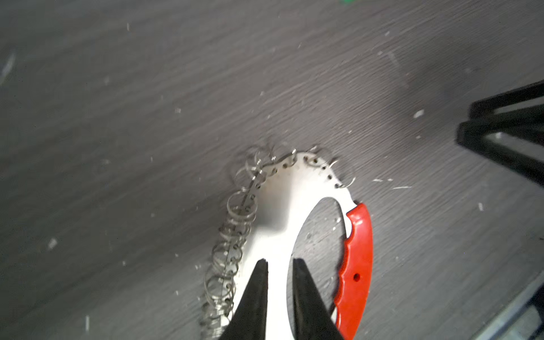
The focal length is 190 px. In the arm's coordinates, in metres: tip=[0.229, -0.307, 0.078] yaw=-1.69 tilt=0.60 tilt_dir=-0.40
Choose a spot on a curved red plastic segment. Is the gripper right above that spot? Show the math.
Curved red plastic segment: at (356, 271)
Spot straight below the gripper: (262, 237)
Offset right in the picture ≈ 0.080 m
Offset up in the picture ≈ -0.029 m
Picture right, in the arm's axes = (cos(yaw), sin(yaw)) = (cos(-1.69), sin(-1.69)) = (-0.119, -0.993)
Picture up, in the arm's axes = (-sin(yaw), cos(yaw)) = (0.993, -0.119)
Move = offset right × picture right + offset up × picture up = 0.080 × (-0.119, -0.993) + (-0.029) × (0.993, -0.119) = (-0.038, -0.076) m
Target = tip + move = (0.229, -0.307) + (-0.038, -0.076) = (0.191, -0.383) m
Distance to move = √((-0.038)² + (-0.076)²) = 0.085 m
Lined up (within 0.02 m)? 0.085 ≥ 0.02, so no
